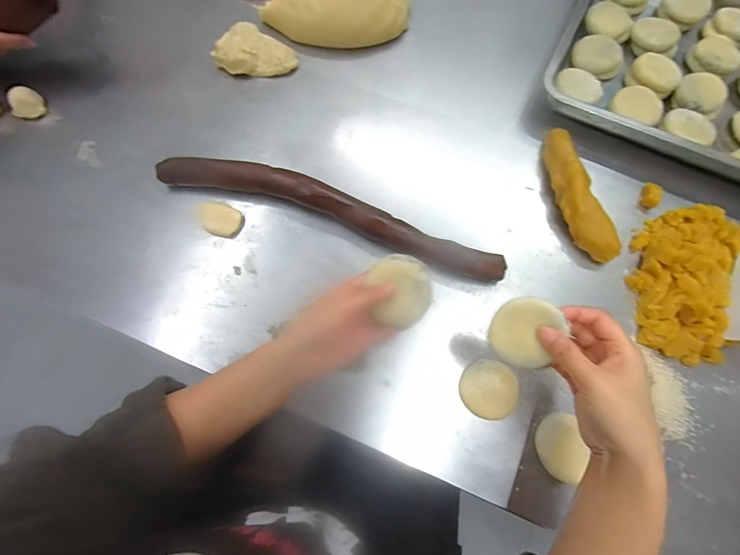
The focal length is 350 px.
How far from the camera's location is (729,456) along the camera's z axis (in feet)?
1.241

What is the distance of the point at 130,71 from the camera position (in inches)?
20.89

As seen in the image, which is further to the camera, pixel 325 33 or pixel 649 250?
pixel 325 33

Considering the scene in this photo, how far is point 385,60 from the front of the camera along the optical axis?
54.3cm

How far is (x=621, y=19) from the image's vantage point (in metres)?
0.527

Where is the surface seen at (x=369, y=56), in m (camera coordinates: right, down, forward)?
(-0.002, -0.339, 0.544)

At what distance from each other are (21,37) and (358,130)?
0.464 m

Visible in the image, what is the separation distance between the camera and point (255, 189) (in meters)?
0.458

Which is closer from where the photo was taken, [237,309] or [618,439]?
[618,439]

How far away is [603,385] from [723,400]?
0.251m

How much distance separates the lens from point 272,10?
0.533 metres

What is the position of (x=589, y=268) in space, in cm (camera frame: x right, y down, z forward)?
(27.4, -1.1, 44.3)

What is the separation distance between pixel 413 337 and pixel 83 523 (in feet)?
1.075

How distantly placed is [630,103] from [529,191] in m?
0.191

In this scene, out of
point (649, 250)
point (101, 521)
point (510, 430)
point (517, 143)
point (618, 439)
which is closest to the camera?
point (101, 521)

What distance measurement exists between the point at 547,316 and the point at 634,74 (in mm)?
441

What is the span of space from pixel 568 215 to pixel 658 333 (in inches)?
6.48

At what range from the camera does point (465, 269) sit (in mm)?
430

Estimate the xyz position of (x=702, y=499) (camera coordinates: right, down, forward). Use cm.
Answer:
(34.6, 23.1, 37.0)

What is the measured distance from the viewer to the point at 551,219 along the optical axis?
0.463 m

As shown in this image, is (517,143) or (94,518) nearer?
(94,518)

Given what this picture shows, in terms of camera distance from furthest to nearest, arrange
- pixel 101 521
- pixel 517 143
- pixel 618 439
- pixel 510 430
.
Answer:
1. pixel 517 143
2. pixel 510 430
3. pixel 618 439
4. pixel 101 521

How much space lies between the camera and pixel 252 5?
0.581 m
